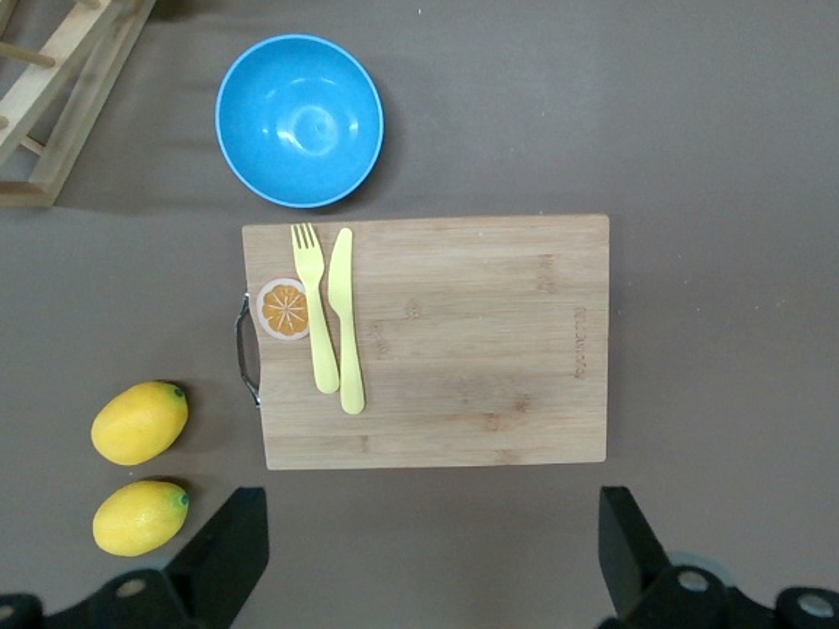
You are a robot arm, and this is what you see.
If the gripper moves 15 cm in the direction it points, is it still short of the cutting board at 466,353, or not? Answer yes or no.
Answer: yes
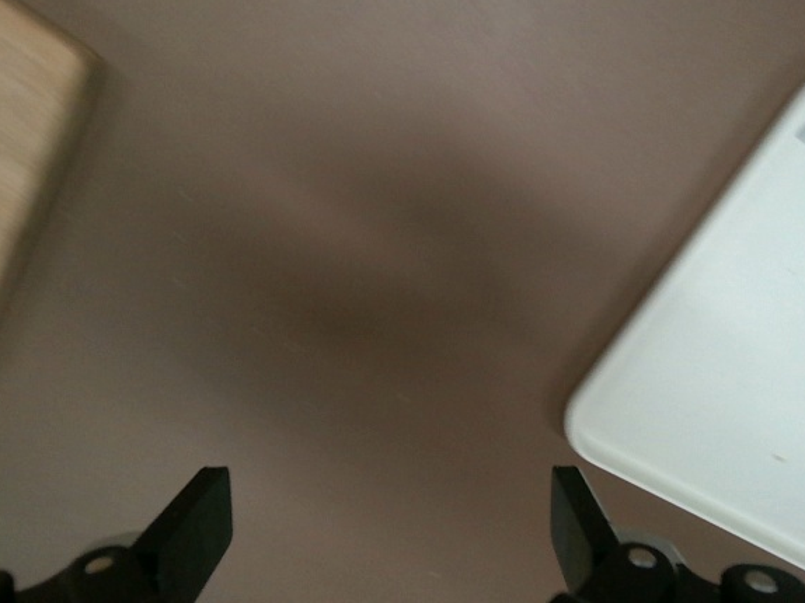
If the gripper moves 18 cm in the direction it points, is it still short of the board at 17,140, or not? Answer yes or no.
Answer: no
